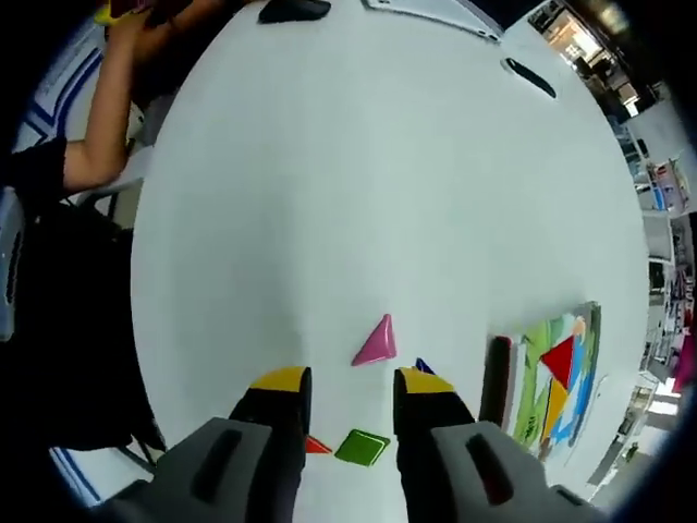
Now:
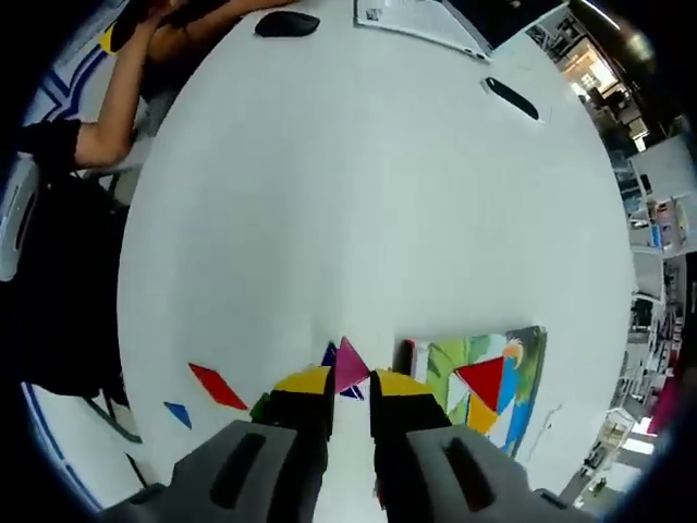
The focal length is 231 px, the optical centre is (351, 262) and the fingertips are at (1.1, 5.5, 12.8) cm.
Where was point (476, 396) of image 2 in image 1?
[555, 378]
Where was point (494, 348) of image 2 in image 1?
[567, 328]
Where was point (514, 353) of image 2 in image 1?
[580, 330]
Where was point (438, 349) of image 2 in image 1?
[528, 339]
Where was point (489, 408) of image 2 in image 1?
[563, 387]
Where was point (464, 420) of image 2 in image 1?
[546, 403]
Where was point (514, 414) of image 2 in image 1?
[580, 390]
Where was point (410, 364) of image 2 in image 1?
[507, 361]
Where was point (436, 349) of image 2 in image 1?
[526, 340]
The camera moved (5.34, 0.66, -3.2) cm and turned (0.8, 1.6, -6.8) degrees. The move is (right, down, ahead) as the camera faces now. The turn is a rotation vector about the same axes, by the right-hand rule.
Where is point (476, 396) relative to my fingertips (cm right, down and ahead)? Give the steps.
Same point in image 1: (555, 378)
Lens distortion: too large to triangulate
Depth ≈ 15.9 cm
Right of the camera ≈ 11.2 cm
Down from the camera ≈ 12.0 cm
From the fingertips = (right, down, depth) − fingertips = (11.2, 12.0, 15.9) − (1.1, 5.5, 12.8) = (10.1, 6.5, 3.1) cm
Would closing now pinch that exact spot? no
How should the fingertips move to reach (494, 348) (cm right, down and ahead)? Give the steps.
Same point in image 1: (567, 328)
Lens distortion: too large to triangulate
Depth ≈ 16.8 cm
Right of the camera ≈ 12.9 cm
Down from the camera ≈ 7.7 cm
From the fingertips = (right, down, depth) − fingertips = (12.9, 7.7, 16.8) − (1.1, 5.5, 12.8) = (11.8, 2.2, 4.0) cm
Would closing now pinch that exact spot? no
